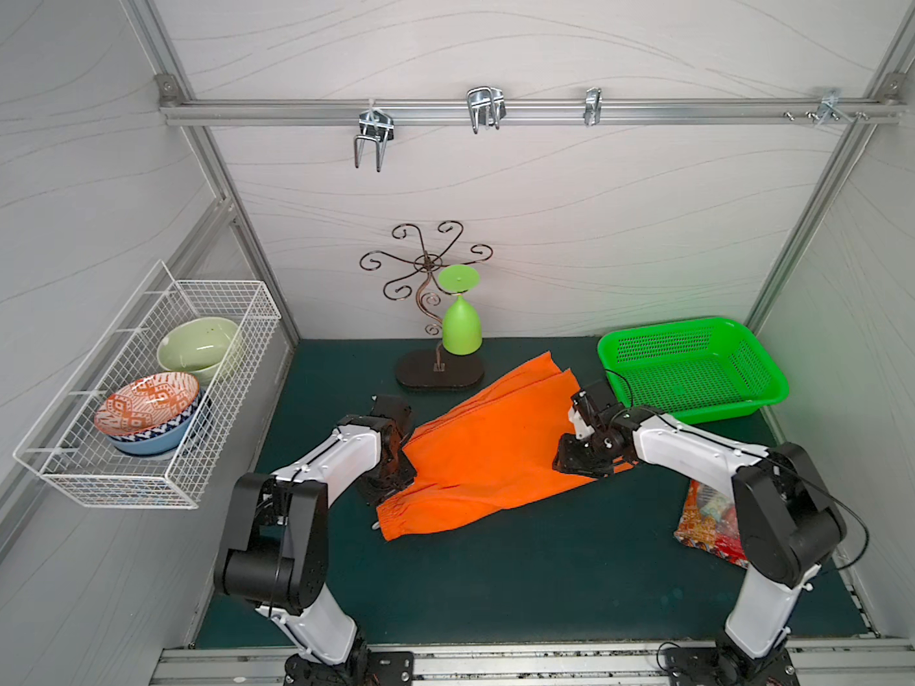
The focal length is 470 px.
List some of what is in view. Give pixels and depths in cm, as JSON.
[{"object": "dark metal scroll cup stand", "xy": [439, 369], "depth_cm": 115.0}, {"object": "green plastic goblet", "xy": [462, 334], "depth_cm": 94.0}]
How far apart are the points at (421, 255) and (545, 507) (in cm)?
55.2
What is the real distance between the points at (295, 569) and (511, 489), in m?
0.518
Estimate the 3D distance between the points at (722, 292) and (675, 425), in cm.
66.6
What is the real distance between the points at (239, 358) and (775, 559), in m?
0.740
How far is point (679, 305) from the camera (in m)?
1.195
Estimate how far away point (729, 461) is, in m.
0.543
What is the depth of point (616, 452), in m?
0.705
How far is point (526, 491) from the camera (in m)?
0.933
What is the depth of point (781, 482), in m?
0.543
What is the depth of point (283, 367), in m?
1.209
